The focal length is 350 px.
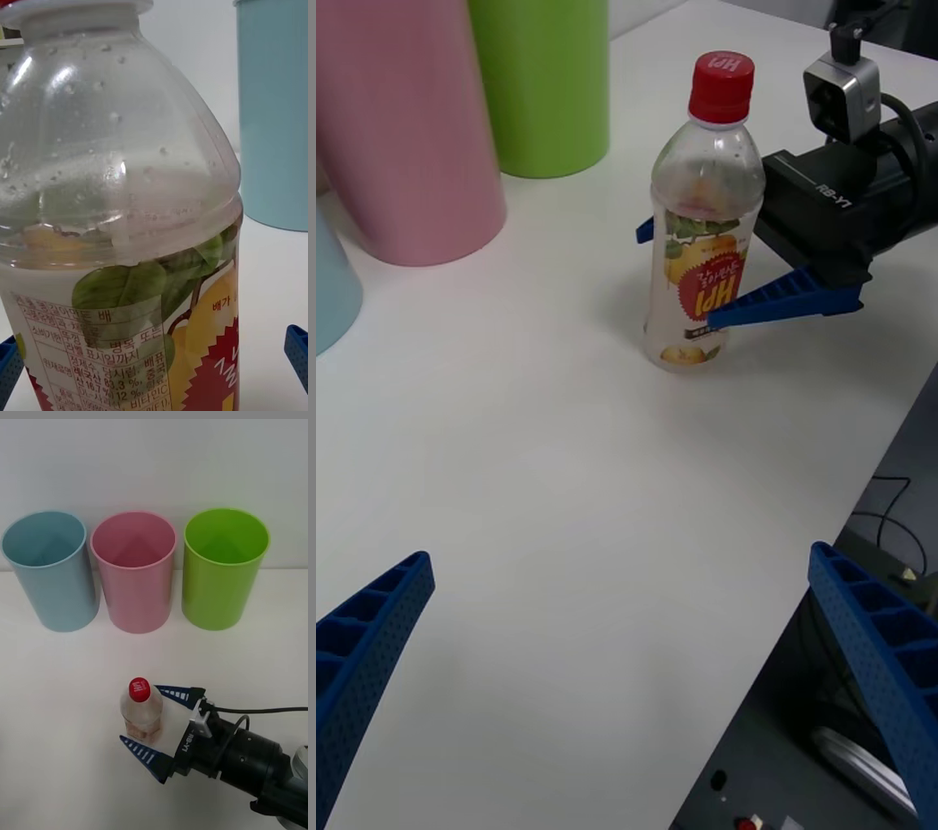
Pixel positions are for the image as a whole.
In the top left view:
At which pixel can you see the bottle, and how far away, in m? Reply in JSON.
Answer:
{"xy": [113, 247], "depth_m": 0.065}

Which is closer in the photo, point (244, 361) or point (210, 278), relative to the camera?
point (210, 278)

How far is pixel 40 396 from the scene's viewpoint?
0.093m

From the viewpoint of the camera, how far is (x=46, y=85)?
69 mm

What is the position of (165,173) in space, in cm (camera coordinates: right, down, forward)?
(0.2, -0.6, 6.7)

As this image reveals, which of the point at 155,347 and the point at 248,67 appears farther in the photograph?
the point at 248,67

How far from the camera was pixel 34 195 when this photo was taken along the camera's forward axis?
0.065 m

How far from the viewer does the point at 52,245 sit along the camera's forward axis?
0.065m

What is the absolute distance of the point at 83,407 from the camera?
0.084m

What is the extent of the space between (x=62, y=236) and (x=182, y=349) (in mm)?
39

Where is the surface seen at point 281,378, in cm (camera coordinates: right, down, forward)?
(7.4, 10.1, 19.5)

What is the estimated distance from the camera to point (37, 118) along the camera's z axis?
0.068m

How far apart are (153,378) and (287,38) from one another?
315 millimetres

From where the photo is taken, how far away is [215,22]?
27.07 inches

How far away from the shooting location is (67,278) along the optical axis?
6.6 centimetres

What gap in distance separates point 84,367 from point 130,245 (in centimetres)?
3.4

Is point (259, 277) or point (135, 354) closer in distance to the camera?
point (135, 354)

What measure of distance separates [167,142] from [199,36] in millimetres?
750
